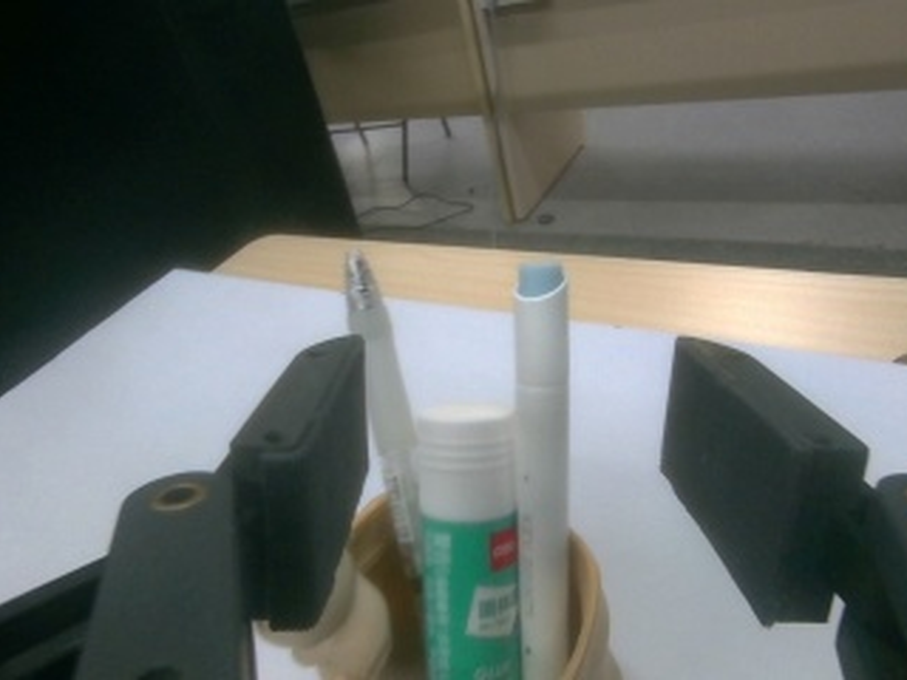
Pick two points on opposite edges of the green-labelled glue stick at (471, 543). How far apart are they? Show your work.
Real span ≈ 2.3 cm
Edge pixels: (423, 546), (517, 542)
Span in the image = sqrt((517 - 423)^2 + (546 - 542)^2) = 94 px
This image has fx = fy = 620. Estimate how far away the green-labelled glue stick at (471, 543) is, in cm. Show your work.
Depth = focal length * real span / span in the image = 620 * 2.3 / 94 = 15.2 cm
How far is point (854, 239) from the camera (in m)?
1.482
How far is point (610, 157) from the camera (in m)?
2.126
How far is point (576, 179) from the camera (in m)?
2.052
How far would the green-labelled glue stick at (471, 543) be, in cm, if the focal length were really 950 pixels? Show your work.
Depth = focal length * real span / span in the image = 950 * 2.3 / 94 = 23.2 cm
